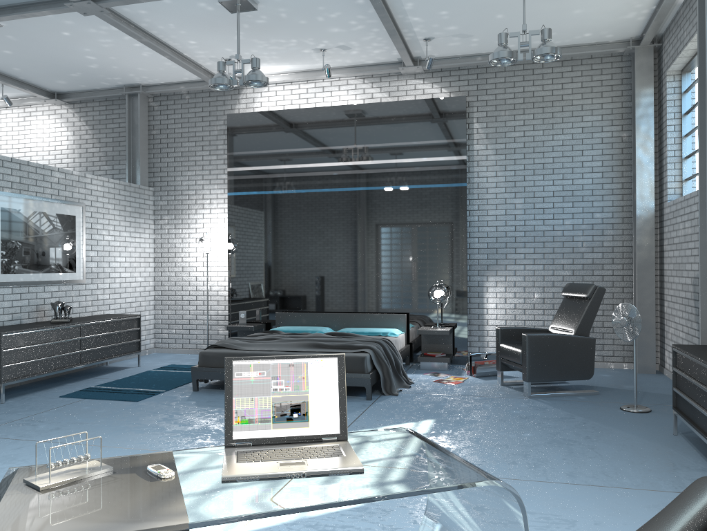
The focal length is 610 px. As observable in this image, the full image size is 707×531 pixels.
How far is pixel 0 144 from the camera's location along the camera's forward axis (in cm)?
1004

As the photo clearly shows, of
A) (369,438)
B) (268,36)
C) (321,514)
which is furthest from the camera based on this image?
(268,36)

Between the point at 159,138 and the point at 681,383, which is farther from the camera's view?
the point at 159,138

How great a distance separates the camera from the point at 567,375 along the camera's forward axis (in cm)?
602

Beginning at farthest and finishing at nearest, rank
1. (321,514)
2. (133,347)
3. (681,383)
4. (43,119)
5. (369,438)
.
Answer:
(43,119)
(133,347)
(681,383)
(321,514)
(369,438)

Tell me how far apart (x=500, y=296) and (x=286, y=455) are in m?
6.56

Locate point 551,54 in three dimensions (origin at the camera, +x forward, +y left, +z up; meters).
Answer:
(5.51, -1.78, 1.89)

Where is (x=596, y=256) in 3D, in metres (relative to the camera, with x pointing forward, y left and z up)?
(7.69, -3.05, 0.12)

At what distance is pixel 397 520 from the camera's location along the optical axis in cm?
311

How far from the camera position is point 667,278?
23.1ft

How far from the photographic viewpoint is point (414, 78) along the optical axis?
8.28 m

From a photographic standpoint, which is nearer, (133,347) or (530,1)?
(530,1)

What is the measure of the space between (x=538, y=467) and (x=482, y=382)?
2900mm

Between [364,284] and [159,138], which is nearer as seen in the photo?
[364,284]

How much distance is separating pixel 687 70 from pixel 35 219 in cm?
757

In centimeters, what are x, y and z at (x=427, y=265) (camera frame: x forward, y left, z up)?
(809, -97, 0)

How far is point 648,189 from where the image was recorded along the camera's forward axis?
725 cm

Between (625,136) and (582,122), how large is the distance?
0.55 meters

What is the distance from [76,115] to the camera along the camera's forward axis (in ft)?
31.7

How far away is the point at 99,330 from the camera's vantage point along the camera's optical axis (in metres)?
7.26

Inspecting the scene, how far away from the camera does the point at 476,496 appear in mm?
1898

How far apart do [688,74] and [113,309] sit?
7.70 metres

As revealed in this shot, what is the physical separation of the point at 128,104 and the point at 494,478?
8.84 metres
